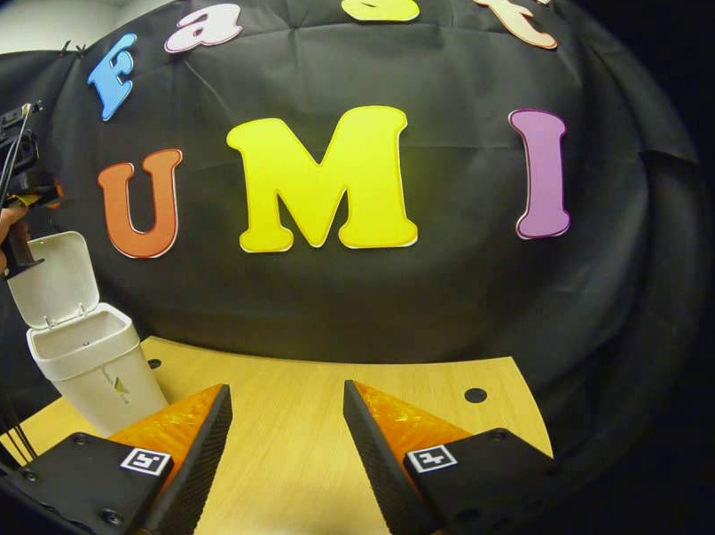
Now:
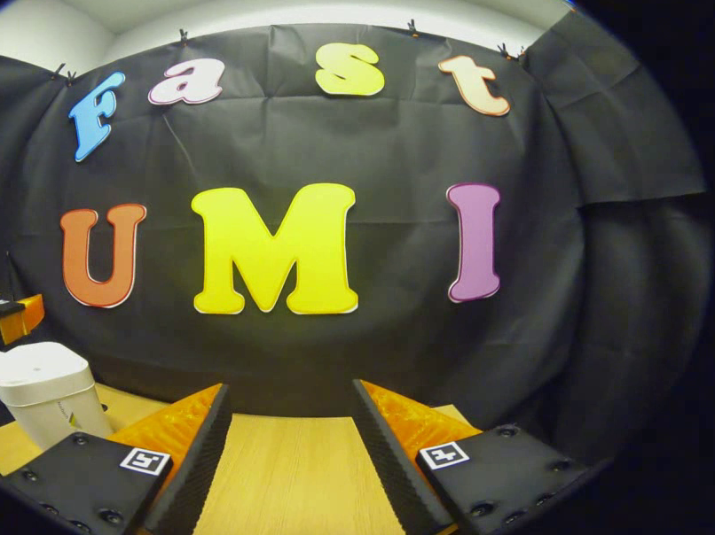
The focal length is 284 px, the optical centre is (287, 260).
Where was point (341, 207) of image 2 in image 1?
[393, 130]
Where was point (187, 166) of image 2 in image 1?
[218, 104]
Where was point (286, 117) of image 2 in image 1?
[317, 45]
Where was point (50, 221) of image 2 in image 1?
[86, 183]
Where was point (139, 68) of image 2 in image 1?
[150, 26]
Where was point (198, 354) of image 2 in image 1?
[249, 298]
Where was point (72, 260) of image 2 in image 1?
[113, 215]
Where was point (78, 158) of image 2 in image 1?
[105, 117]
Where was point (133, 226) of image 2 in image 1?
[170, 171]
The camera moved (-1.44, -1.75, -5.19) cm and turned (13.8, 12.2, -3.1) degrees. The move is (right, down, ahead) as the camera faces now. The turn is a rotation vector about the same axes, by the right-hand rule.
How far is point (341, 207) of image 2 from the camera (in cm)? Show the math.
In image 1: (393, 130)
Lens distortion: too large to triangulate
Estimated depth ≈ 58.8 cm
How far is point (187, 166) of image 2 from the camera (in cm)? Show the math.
In image 1: (218, 104)
Lens distortion: too large to triangulate
Estimated depth ≈ 64.0 cm
